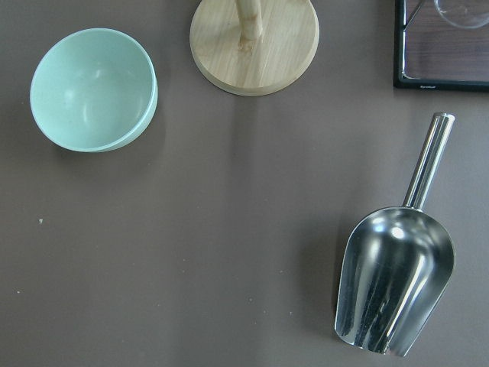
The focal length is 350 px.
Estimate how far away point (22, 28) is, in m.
0.45
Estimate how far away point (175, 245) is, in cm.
38.6
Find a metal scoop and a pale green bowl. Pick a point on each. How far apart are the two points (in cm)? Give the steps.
Metal scoop: pixel (394, 278), depth ~ 34.2 cm
Pale green bowl: pixel (92, 88), depth ~ 41.0 cm
Gap in the image plane ~ 38.0 cm
Depth gap = 41.0 - 34.2 = 6.8 cm
Distance = sqrt(gap in the image plane**2 + depth gap**2) = sqrt(38.0**2 + 6.8**2) = 38.6 cm
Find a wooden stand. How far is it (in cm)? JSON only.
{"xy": [254, 42], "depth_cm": 40.5}
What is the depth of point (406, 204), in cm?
33.2
